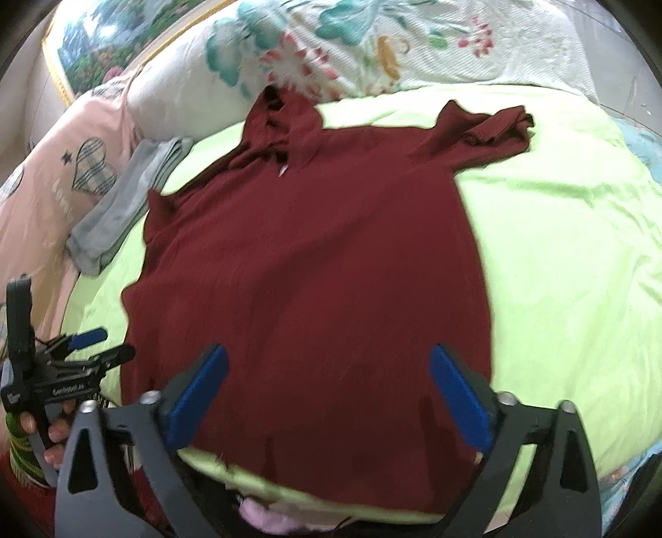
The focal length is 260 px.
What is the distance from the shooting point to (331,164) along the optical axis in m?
0.381

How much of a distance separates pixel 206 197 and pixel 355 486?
1.533ft

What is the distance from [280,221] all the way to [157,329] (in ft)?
0.687

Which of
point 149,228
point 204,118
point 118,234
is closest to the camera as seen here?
point 149,228

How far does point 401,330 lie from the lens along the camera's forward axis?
17.4 cm

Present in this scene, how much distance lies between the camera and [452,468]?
10.7 cm

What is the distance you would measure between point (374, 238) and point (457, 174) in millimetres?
154

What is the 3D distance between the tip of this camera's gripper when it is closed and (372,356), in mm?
57

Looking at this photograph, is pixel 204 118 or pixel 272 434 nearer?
pixel 272 434

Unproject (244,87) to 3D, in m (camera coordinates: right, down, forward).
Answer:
(-0.224, -0.498, 0.527)

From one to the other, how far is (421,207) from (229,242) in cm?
24.7

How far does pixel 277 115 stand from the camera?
50.5 centimetres

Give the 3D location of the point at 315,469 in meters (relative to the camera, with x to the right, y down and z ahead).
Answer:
(-0.008, 0.134, 0.138)

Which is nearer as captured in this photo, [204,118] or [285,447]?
[285,447]

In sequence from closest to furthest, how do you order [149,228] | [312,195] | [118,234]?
[312,195], [149,228], [118,234]

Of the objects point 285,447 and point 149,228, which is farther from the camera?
point 149,228

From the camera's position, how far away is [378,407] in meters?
0.148

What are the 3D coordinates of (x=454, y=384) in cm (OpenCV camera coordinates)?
(4.9, 4.3, 8.3)

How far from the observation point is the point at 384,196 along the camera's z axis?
27.4 cm

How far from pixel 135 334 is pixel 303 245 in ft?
0.841

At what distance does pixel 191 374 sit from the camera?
80mm

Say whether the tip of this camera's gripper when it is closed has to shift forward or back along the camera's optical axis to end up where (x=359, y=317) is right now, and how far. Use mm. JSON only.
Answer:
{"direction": "forward", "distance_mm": 66}

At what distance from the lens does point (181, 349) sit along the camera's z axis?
23.1 centimetres

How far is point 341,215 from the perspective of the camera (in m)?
0.286

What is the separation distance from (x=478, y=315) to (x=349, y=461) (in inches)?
5.17

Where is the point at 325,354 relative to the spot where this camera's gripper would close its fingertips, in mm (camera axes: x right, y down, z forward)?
(-3, 25, 58)

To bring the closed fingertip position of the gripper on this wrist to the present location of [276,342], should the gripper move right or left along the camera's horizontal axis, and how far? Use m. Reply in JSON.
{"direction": "left", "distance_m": 0.045}
